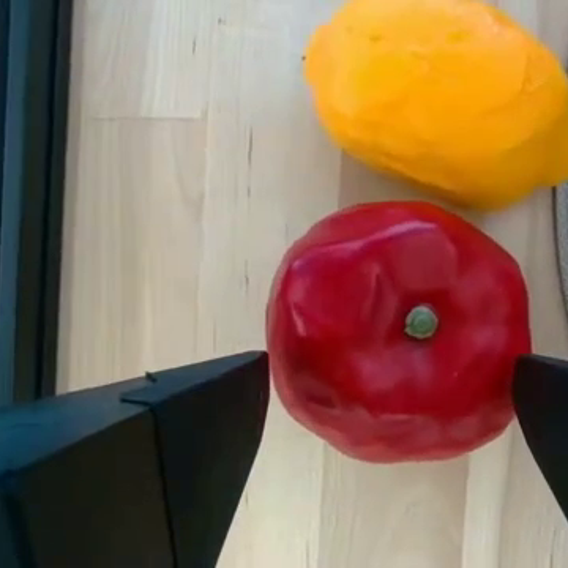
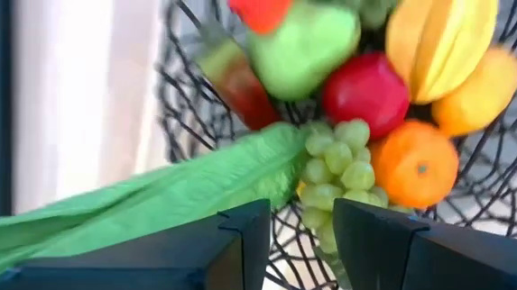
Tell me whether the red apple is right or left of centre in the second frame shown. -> right
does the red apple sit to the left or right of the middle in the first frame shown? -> right
